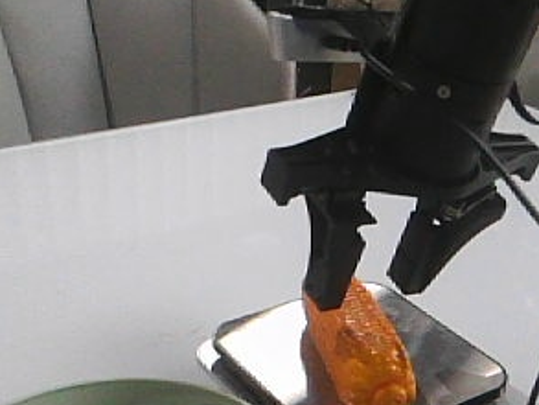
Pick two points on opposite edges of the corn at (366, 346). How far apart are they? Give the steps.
True span ≈ 4.5 cm
Edges: (324, 367), (397, 331)
Span in pixels = √((397 - 324)² + (367 - 331)²) = 81 px
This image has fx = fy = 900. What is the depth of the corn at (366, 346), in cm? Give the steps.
Depth = focal length · true span / span in pixels = 900 · 4.5 / 81 = 50.0 cm
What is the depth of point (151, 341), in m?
0.620
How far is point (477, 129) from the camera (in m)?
0.406
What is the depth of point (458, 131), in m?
0.403
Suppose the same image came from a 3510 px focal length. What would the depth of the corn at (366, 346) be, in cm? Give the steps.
Depth = focal length · true span / span in pixels = 3510 · 4.5 / 81 = 195.0 cm
